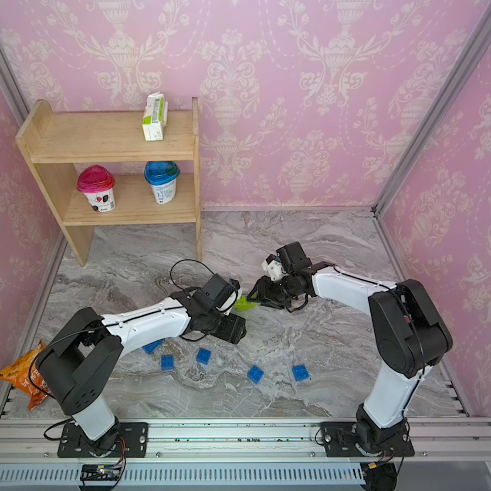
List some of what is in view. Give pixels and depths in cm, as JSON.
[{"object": "pink lid yogurt cup", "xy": [96, 181], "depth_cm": 84.7}, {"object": "blue small lego", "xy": [167, 361], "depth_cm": 85.5}, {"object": "blue small lego", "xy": [204, 356], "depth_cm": 86.3}, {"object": "blue small lego", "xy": [255, 373], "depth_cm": 83.4}, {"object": "blue small lego", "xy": [301, 373], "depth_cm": 83.5}, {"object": "wooden two-tier shelf", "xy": [44, 132], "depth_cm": 80.1}]
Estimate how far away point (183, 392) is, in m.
0.824
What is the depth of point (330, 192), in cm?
121.2
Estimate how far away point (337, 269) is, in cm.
68.1
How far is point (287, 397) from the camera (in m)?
0.813
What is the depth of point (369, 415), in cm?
65.0
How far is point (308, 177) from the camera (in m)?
1.151
